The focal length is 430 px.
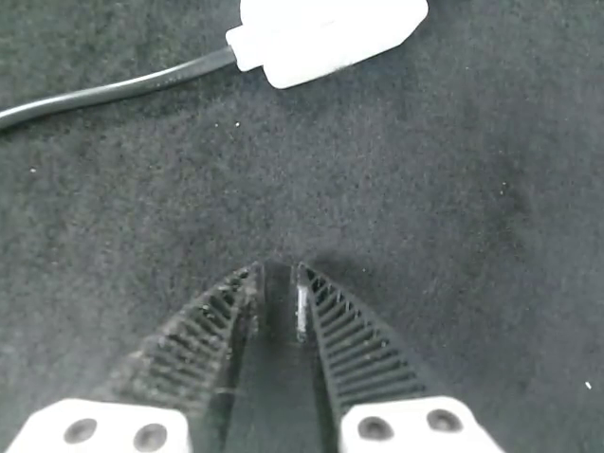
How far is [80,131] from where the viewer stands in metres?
0.126

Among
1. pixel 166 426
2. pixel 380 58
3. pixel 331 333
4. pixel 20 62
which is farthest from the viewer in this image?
pixel 380 58

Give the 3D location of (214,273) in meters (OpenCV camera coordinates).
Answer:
(-0.027, 0.014, 0.133)

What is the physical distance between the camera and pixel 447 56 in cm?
14.9

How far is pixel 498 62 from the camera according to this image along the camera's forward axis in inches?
6.01

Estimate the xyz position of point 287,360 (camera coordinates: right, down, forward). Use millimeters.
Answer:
(-4, 40, 131)

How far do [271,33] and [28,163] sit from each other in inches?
3.11

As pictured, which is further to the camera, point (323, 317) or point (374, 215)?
point (374, 215)

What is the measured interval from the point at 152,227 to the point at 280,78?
0.196 ft

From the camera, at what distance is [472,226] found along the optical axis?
15.0 centimetres

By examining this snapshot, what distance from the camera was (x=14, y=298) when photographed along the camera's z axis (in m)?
0.122

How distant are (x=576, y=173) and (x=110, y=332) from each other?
0.166 metres

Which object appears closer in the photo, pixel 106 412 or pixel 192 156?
pixel 106 412

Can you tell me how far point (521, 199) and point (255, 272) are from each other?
3.88 inches

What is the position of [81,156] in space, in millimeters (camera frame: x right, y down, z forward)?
(-65, -20, 126)

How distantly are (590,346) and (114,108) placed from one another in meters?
0.181

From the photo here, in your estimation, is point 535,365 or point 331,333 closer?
point 331,333

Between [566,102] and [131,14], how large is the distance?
0.497 feet

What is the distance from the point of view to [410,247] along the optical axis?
0.477 feet

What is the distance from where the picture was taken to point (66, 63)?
0.410 feet

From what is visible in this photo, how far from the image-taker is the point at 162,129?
0.427 ft

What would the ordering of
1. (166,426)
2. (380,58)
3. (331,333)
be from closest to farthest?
(166,426) < (331,333) < (380,58)

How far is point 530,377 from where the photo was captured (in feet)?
0.502
